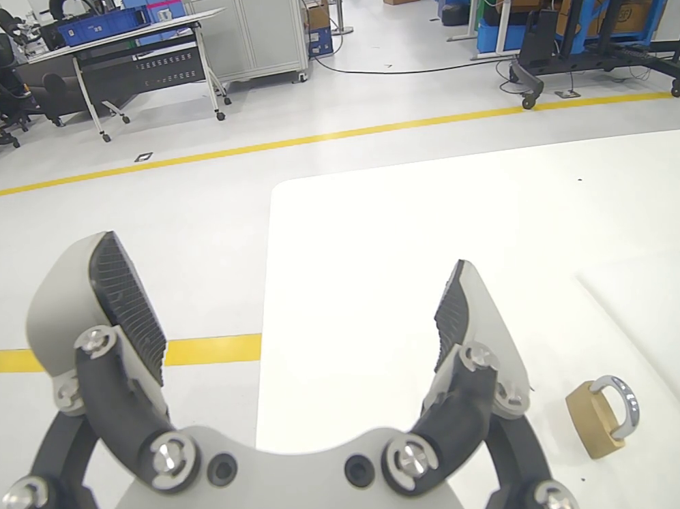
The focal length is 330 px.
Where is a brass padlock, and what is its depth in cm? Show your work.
Position in the image: (603, 436)
Edge pixels: (589, 381), (622, 446)
Apparent span = √((622 - 589)² + (446 - 381)²) = 73 px
Actual span ≈ 4.4 cm
Distance = focal length · actual span / apparent span = 330 · 4.4 / 73 = 19.9 cm
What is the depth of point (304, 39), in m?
2.90
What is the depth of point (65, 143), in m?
2.84
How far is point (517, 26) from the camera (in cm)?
254.7
